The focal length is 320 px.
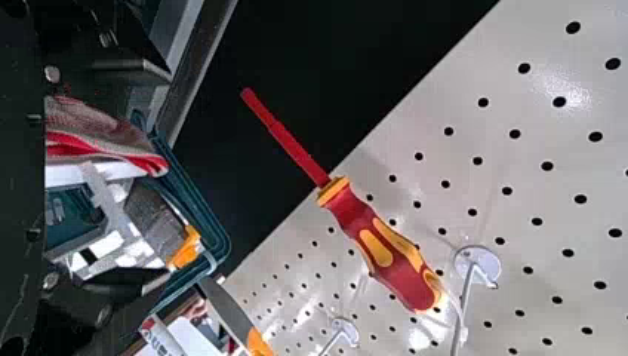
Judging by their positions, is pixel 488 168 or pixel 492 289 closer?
pixel 488 168

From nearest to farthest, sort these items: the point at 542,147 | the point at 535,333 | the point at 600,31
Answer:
1. the point at 600,31
2. the point at 542,147
3. the point at 535,333

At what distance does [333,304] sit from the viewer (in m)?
0.360

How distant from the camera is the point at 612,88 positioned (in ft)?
0.595

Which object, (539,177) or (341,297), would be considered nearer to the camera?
(539,177)

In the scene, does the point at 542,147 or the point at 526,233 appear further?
the point at 526,233

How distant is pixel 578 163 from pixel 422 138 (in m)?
0.098

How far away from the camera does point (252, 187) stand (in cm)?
47.4

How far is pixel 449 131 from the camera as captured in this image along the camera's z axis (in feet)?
0.782

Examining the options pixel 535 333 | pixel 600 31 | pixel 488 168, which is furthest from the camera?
pixel 535 333

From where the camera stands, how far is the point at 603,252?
21.2 centimetres

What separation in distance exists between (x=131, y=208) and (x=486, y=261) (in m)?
0.305

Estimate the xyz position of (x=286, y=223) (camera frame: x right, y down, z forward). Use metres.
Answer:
(-0.030, 0.051, 0.351)

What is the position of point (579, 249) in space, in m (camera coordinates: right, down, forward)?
(0.183, 0.050, 0.218)

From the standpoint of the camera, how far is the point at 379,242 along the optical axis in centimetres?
20.0

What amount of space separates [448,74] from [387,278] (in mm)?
144

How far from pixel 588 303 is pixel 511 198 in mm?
94

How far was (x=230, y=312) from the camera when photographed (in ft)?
0.953

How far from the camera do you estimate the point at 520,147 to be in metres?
0.214

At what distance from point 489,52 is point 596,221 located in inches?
5.16

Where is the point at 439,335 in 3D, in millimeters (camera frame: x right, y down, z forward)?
(119, 152, 303)

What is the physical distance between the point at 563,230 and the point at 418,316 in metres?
0.150

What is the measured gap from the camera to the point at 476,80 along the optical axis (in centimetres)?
21.4
